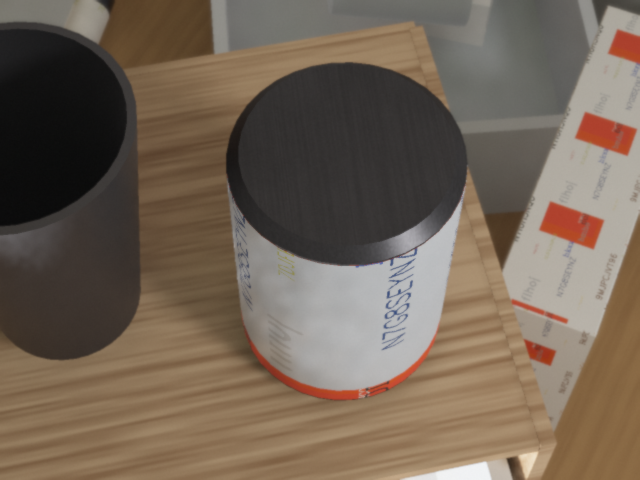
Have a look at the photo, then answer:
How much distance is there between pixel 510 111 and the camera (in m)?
1.107

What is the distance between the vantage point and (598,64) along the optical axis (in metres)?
0.743

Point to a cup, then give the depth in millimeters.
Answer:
[47, 169], 467 millimeters

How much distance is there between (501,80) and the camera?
3.687 feet

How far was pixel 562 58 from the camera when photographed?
3.550 feet

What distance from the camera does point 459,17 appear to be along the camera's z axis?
3.422 ft

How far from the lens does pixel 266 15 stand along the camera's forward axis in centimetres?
115.9

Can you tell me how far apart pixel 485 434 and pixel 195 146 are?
0.166 m

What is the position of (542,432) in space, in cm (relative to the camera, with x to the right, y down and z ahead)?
(8.0, 6.9, 46.2)

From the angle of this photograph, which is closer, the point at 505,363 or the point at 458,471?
the point at 505,363

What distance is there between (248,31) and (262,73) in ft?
2.036

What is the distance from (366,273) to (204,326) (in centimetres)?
11.9

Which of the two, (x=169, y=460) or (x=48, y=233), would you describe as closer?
(x=48, y=233)

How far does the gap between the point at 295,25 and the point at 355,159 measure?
784 millimetres

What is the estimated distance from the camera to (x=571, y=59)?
3.454 feet

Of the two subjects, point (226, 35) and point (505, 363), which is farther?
point (226, 35)

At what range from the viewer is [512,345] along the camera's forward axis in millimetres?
479

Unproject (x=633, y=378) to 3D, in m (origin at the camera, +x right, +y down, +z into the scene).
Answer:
(0.241, 0.106, 0.987)
